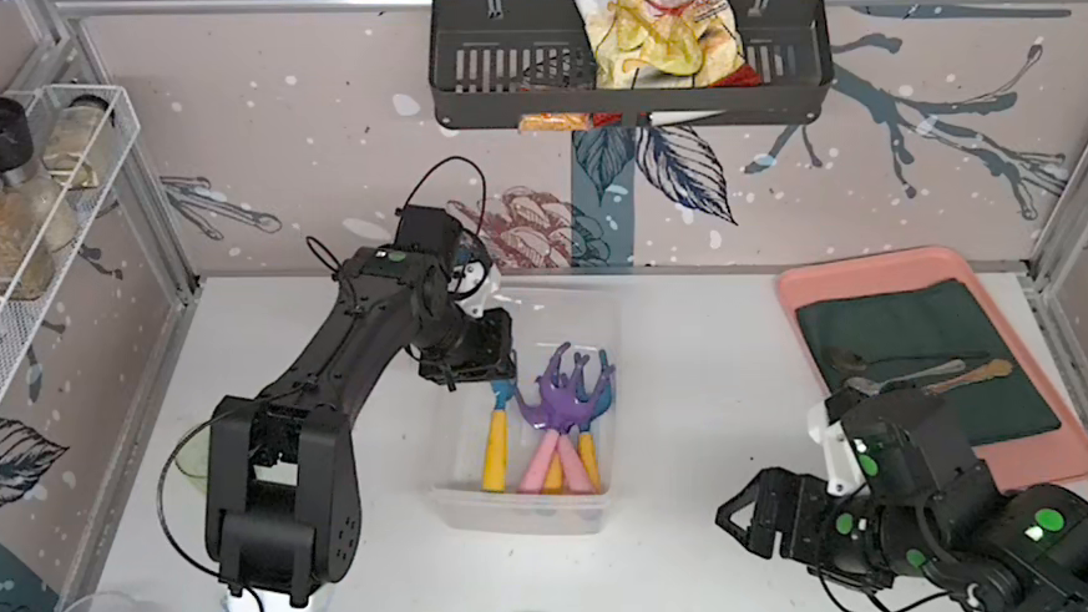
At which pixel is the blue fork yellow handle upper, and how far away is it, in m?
(591, 411), 1.052 m
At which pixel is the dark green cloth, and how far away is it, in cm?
(934, 338), 115.1 cm
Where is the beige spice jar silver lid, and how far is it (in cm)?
(1, 227), 73.0 cm
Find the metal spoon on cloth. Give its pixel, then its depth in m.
(858, 384), 1.089 m
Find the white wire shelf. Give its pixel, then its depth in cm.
(6, 237), 73.5 cm
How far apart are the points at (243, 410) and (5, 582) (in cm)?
48.6
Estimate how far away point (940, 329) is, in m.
1.160
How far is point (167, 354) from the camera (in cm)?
121.7
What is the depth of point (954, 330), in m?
1.159
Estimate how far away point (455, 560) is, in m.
0.979
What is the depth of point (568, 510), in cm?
97.7
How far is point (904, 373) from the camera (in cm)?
110.6
